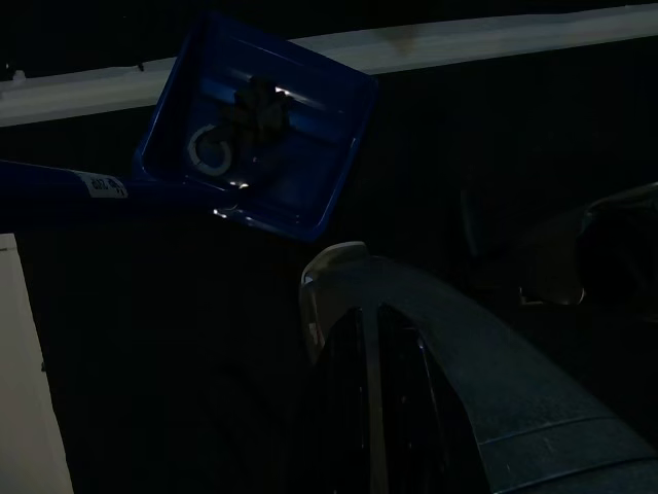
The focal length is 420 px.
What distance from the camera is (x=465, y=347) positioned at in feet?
0.427

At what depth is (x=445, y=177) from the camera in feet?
1.524

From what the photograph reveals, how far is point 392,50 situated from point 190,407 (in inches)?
17.55

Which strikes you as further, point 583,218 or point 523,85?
point 523,85

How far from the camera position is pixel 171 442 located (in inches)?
18.80

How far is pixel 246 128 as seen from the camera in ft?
1.305

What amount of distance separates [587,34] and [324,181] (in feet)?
1.108

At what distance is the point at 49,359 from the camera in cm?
45.6

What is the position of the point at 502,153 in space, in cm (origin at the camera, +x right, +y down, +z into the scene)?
(19.4, -10.8, 46.8)

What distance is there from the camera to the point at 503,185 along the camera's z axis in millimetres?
473

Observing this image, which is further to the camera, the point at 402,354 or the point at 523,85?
the point at 523,85

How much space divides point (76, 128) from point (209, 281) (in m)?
0.205

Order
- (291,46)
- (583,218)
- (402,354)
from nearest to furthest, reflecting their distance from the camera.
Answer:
(402,354) < (583,218) < (291,46)

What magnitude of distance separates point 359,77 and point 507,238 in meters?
0.242

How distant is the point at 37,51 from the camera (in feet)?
1.356

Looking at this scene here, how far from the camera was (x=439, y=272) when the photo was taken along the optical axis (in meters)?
0.481

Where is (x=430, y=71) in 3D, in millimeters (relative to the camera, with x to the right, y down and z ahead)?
(108, -190, 444)

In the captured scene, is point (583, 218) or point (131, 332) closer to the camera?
point (583, 218)

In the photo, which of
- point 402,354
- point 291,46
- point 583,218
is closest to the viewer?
point 402,354

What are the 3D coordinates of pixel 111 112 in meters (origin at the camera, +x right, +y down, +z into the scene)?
(-0.221, -0.141, 0.427)

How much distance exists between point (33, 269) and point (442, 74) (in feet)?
1.574

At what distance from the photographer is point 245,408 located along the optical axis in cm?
48.0

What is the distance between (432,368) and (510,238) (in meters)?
0.434
